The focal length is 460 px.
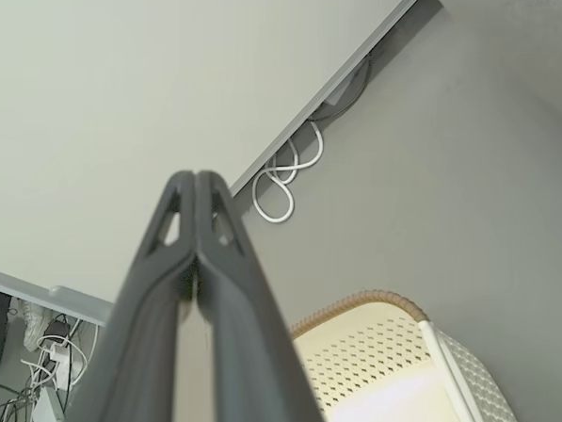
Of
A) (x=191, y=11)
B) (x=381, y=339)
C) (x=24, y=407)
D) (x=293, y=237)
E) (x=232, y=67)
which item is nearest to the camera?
(x=381, y=339)

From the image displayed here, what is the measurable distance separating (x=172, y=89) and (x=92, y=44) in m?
0.145

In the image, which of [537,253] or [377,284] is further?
[377,284]

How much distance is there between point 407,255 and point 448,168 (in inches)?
5.15

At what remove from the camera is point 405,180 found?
70.8cm

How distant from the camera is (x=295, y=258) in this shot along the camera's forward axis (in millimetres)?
815

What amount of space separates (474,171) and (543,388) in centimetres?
25.9

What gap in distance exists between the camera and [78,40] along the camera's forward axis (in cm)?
63.4

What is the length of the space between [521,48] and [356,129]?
1.637 ft

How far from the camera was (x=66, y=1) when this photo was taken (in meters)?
0.591

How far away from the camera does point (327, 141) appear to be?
86.6 centimetres

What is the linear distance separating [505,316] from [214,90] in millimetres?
509

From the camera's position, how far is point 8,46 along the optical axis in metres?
0.607

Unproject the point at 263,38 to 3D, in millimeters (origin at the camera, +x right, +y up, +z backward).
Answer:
(-28, 274, -713)

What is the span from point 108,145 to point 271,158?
0.343 metres

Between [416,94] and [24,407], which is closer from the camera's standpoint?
[416,94]

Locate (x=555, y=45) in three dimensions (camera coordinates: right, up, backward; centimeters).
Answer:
(15.4, 9.4, -27.5)

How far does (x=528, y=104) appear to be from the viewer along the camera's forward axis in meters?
0.612

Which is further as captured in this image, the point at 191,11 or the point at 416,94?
the point at 416,94

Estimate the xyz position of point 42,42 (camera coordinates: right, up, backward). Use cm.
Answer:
(-35.5, 25.1, -62.0)

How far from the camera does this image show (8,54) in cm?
61.5

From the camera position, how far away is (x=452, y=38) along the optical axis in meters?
0.740

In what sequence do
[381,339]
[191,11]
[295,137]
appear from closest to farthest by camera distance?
1. [381,339]
2. [191,11]
3. [295,137]
